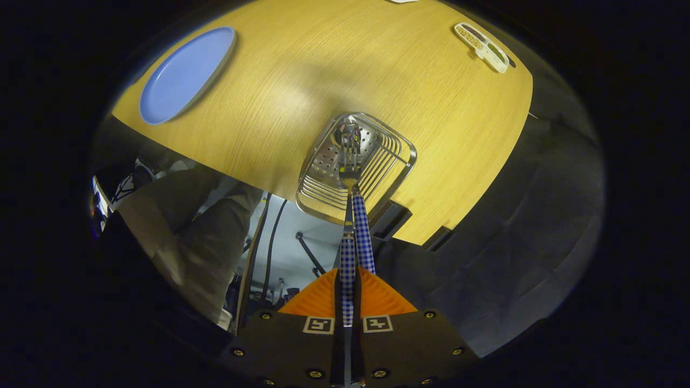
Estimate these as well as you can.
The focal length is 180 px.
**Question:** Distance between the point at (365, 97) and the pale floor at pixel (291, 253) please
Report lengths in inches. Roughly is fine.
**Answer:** About 48 in.

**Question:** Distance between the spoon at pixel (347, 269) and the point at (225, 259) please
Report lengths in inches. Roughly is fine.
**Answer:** About 16 in.

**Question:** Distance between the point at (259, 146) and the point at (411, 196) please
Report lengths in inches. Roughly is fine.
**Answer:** About 10 in.

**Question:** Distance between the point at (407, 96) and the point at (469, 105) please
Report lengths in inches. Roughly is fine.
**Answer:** About 5 in.

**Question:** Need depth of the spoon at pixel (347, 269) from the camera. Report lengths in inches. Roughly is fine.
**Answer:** About 5 in.

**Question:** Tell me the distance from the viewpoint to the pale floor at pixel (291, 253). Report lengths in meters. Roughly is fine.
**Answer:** About 1.16 m.

